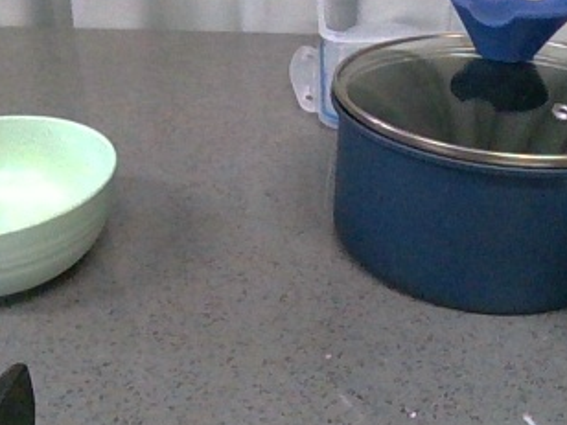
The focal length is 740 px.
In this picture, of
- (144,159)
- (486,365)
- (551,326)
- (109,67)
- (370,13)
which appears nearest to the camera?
(486,365)

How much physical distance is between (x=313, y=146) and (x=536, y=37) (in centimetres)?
20.5

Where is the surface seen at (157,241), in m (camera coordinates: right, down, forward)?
(-0.072, 0.017, 0.416)

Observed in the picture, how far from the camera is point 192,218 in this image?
0.442 m

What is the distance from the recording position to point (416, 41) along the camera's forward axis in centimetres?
44.8

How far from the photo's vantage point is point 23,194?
0.429m

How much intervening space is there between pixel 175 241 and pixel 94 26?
435mm

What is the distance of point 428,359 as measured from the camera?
0.338 meters

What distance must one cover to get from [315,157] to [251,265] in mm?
141

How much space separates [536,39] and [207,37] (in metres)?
0.446

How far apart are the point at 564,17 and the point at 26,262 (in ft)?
0.903

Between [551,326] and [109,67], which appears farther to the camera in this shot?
[109,67]

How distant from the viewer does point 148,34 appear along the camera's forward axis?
0.749 meters

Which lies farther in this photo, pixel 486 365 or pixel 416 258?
pixel 416 258

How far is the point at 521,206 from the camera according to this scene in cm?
32.8

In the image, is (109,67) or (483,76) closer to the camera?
(483,76)

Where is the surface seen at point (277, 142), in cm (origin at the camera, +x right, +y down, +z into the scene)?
(-0.5, -5.1, 53.6)

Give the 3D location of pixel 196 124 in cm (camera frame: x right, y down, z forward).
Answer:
(-6.8, -6.8, 56.3)

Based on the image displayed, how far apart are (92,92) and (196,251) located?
26.6 cm

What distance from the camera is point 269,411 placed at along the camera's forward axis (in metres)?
0.308

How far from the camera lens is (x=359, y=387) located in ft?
1.054

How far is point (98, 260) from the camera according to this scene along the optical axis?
15.74 inches

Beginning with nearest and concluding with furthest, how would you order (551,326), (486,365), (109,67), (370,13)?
1. (486,365)
2. (551,326)
3. (109,67)
4. (370,13)
